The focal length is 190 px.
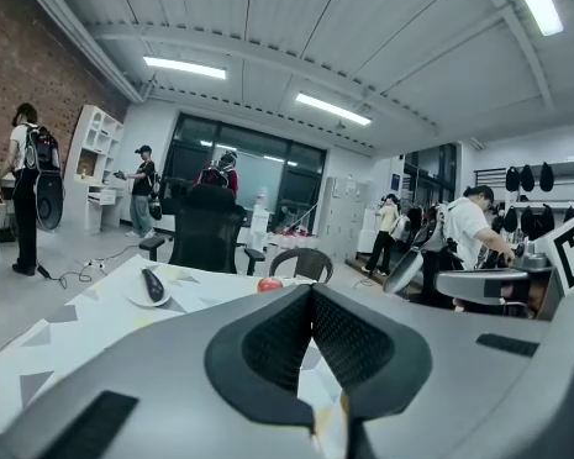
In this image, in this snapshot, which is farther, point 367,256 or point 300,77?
point 367,256

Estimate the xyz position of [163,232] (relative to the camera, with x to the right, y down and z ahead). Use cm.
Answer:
(-240.9, 13.1, 340.2)

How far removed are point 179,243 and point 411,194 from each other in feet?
18.316

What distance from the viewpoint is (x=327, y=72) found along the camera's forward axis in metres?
1.816

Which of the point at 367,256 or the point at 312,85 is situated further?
the point at 367,256

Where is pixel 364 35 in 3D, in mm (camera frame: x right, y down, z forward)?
(747, -1933, 1146)

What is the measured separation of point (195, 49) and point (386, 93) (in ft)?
9.225

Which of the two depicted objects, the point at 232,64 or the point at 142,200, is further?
the point at 142,200

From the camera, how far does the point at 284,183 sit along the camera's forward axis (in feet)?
13.581

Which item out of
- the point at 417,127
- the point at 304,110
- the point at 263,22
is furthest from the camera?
the point at 304,110

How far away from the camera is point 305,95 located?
2.010m

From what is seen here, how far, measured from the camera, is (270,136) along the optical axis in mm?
3898

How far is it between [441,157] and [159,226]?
7273mm

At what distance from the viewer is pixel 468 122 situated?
184.3cm

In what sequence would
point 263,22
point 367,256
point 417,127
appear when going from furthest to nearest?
point 367,256, point 417,127, point 263,22

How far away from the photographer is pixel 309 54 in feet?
5.335

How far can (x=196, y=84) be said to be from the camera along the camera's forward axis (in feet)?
8.696

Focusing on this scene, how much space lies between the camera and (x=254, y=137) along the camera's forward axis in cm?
384.7

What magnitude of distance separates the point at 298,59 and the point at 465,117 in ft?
9.145

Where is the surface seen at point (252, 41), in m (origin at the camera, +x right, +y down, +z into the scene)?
(-0.489, -2.190, 1.532)

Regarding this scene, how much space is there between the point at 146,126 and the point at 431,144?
5.783m

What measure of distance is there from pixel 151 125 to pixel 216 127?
1395 mm

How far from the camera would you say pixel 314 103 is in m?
2.128
